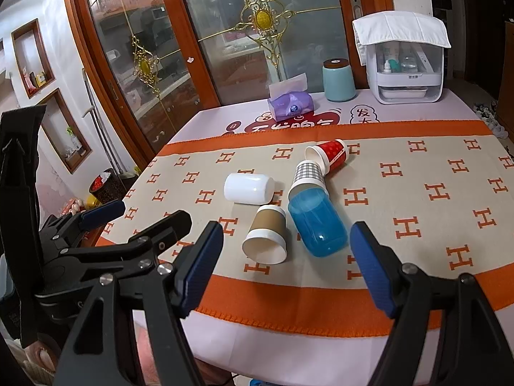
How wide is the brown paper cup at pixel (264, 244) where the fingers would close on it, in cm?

6.0 cm

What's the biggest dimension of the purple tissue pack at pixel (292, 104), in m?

0.141 m

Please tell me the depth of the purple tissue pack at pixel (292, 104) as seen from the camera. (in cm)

69.0 cm

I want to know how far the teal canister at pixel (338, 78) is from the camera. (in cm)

67.5 cm

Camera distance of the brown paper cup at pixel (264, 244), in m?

0.318 m

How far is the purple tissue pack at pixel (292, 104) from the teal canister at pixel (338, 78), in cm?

17.9 cm

